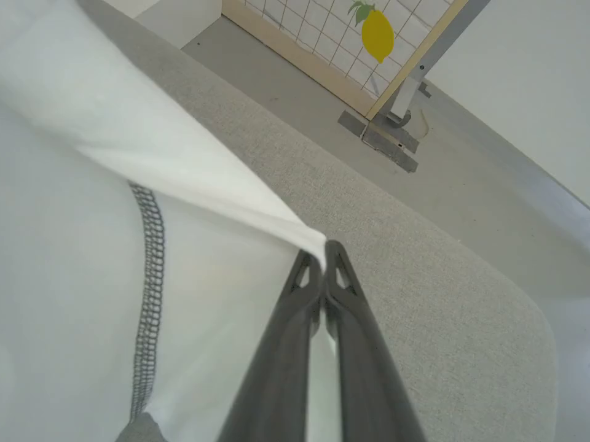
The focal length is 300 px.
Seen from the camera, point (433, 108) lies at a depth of 91.1 cm.
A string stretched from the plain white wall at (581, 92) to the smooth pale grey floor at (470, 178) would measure 32.4 cm.
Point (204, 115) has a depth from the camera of 27.5 cm.
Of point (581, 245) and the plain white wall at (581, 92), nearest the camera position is the plain white wall at (581, 92).
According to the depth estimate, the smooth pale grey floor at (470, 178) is 87.8 cm from the camera.
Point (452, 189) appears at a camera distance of 84.1 cm.
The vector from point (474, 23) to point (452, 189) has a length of 41.6 cm.
